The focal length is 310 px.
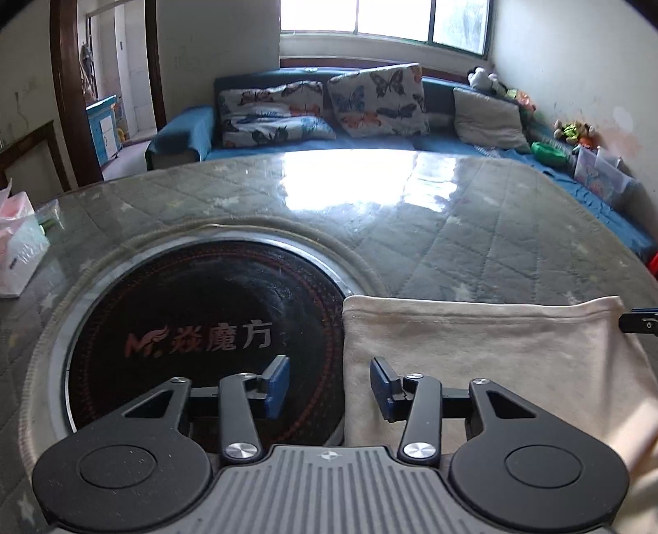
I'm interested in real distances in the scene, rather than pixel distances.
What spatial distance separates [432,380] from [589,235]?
48.3 centimetres

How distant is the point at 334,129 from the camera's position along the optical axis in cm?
163.3

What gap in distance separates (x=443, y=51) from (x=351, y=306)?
3.041 meters

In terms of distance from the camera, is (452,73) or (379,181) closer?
(379,181)

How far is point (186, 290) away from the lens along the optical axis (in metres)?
0.233

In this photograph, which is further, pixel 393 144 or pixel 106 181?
pixel 393 144

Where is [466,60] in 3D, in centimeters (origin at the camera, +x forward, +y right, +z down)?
(210.8, 131.2, -221.3)

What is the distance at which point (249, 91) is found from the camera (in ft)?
4.703

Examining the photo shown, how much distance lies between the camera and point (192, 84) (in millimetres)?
1442

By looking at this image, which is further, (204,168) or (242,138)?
(242,138)

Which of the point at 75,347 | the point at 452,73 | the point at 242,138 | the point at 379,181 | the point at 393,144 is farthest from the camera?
the point at 452,73

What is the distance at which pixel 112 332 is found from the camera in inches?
7.68

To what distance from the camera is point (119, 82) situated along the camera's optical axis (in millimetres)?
2483

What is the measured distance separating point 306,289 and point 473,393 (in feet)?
0.556

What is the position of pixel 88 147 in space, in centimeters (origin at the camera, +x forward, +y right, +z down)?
(157.5, -182.5, -107.6)

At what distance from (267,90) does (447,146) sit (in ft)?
3.734

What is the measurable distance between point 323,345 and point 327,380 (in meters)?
0.027

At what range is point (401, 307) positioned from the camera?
213 millimetres

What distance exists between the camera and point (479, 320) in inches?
8.22

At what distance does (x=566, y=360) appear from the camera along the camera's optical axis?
0.182 meters

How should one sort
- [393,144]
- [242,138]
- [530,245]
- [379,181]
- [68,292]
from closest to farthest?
1. [68,292]
2. [530,245]
3. [379,181]
4. [242,138]
5. [393,144]

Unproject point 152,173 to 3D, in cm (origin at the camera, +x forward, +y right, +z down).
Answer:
(41.2, -28.8, -18.8)

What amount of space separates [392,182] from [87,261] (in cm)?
39.5
